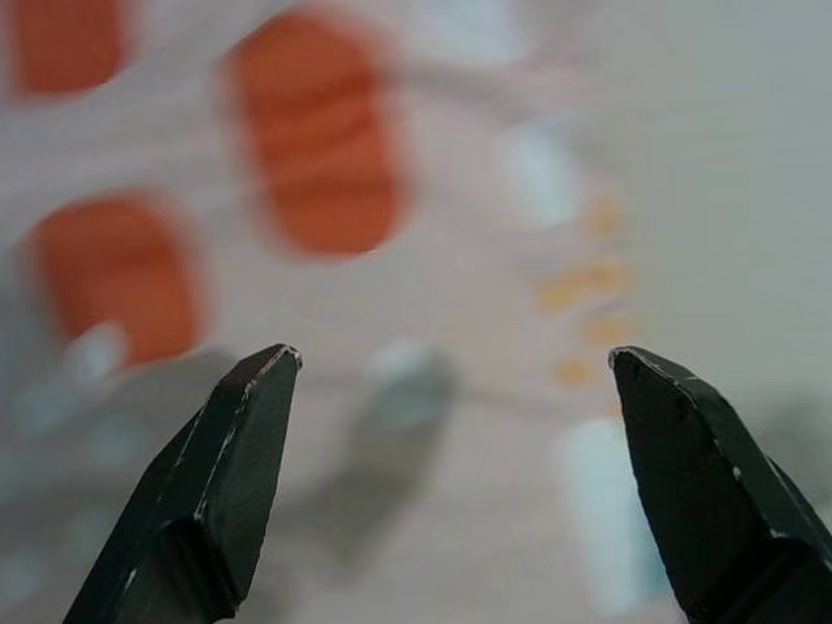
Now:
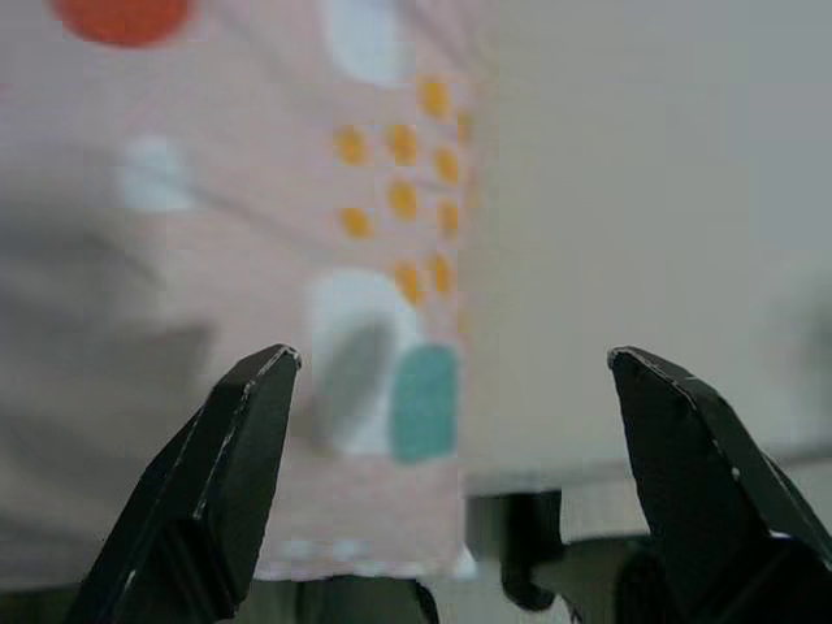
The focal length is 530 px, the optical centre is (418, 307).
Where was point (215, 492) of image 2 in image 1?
on the gripper
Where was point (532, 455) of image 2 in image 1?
hidden
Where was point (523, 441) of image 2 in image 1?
hidden
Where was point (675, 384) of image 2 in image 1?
on the gripper
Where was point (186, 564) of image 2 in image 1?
on the gripper
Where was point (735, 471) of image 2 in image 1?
on the gripper
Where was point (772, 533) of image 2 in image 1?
on the gripper
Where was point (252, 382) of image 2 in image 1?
on the gripper
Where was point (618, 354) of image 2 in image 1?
on the gripper
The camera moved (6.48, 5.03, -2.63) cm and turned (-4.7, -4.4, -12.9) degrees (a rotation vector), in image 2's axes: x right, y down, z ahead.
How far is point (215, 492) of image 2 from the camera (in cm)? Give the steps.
Match in image 1: it moves with the camera, so can't triangulate
Depth by eye ≈ 7.3 cm
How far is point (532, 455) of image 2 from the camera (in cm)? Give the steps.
Match in image 1: hidden, so can't triangulate
Depth by eye ≈ 30.5 cm
